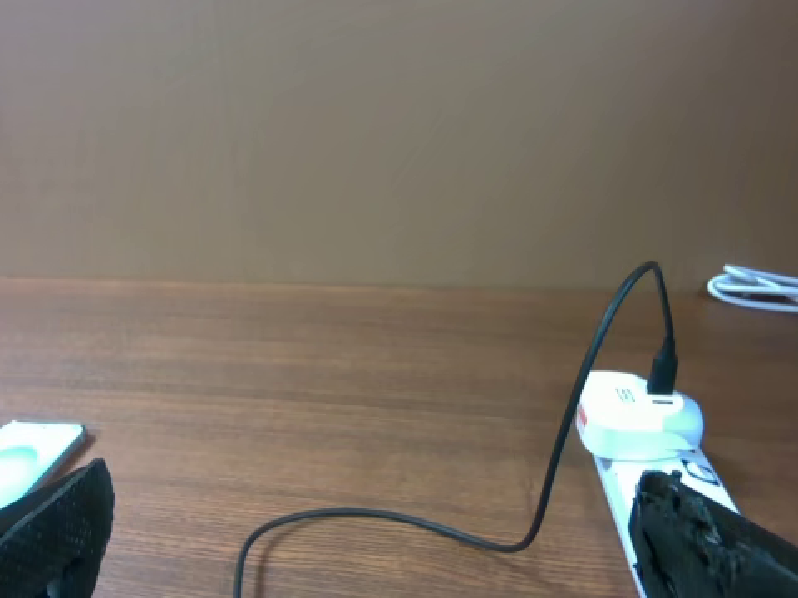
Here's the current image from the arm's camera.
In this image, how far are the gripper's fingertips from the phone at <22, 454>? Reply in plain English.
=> The phone at <22, 454> lies roughly 0.375 metres from the fingertips.
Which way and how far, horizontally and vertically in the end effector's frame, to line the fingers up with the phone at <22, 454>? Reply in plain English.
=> The in-plane displacement from the gripper axis to the phone at <22, 454> amounts to 0.245 metres to the left and 0.182 metres down.
